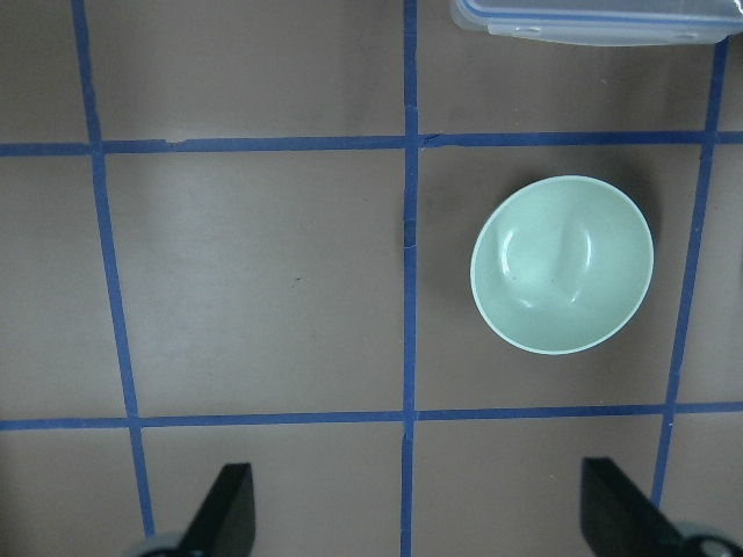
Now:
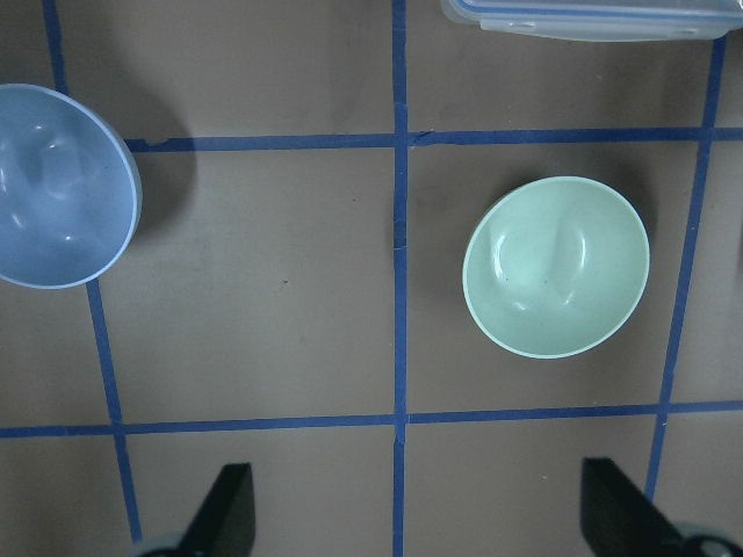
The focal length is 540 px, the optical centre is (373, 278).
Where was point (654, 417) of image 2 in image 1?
[660, 417]
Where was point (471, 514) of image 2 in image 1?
[479, 513]
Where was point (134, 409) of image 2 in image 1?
[149, 402]
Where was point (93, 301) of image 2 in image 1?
[113, 295]
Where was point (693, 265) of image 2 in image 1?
[698, 265]
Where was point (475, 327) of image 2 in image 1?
[483, 325]
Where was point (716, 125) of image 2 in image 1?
[719, 129]
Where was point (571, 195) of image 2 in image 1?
[577, 195]
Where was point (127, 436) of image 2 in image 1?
[142, 429]
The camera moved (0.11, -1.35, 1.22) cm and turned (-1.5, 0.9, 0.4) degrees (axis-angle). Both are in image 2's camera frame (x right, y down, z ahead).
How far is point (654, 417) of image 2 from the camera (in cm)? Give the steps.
In image 1: (660, 417)
Lens distortion: small
Without the rotation = (660, 417) rotated by (1.5, -0.9, -0.4) degrees = (648, 399)
Disparity in y = 399 − 417 = -18 px
Pixels from centre = 399 − 278 = 121 px
Depth = (focal length × move down − pixels from centre × move ahead) ÷ disparity = (540 × (-1.35) − 121 × 1.22) ÷ (-18) = (-729 − 147.62) ÷ (-18) = -876.62 ÷ (-18) = 48.7 cm
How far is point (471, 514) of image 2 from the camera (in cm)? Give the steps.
In image 1: (479, 513)
Lens distortion: small
Without the rotation = (479, 513) rotated by (1.5, -0.9, -0.4) degrees = (471, 495)
Disparity in y = 495 − 514 = -19 px
Pixels from centre = 495 − 278 = 217 px
Depth = (focal length × move down − pixels from centre × move ahead) ÷ disparity = (540 × (-1.35) − 217 × 1.22) ÷ (-19) = (-729 − 264.74) ÷ (-19) = -993.74 ÷ (-19) = 52.3 cm
